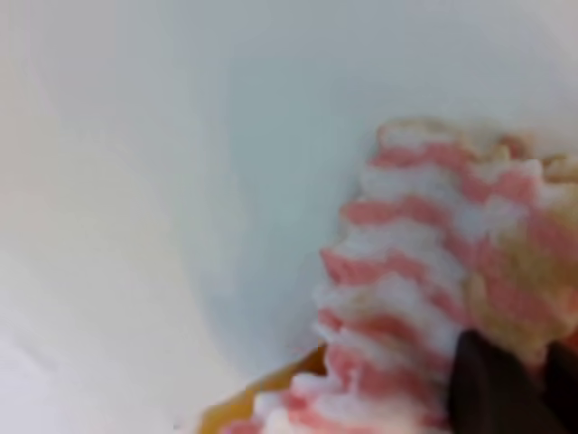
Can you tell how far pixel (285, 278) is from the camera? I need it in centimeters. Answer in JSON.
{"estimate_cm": 13.2}
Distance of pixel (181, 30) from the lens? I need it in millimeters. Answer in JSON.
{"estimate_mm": 135}
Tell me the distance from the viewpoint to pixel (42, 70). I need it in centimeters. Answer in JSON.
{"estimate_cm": 14.1}
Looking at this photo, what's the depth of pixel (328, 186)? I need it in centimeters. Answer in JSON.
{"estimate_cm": 13.0}
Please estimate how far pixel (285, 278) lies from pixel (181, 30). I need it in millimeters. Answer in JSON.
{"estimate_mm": 66}
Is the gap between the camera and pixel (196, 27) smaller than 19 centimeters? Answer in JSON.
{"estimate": true}
